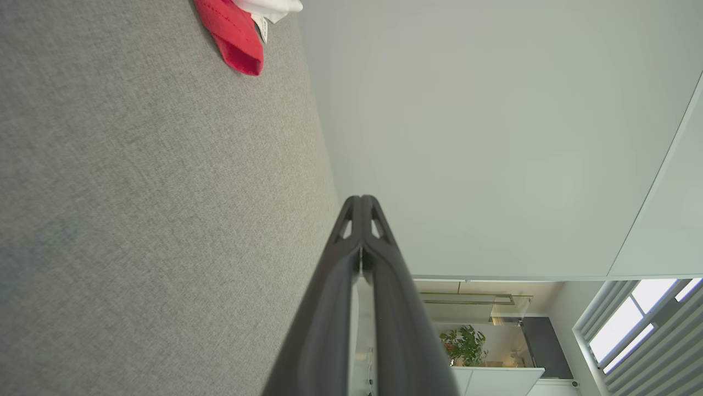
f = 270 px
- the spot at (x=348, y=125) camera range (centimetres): 72
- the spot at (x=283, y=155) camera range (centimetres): 26
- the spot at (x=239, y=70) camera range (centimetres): 19
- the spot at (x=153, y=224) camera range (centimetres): 14
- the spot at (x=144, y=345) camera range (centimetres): 13
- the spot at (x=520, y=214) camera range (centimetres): 76
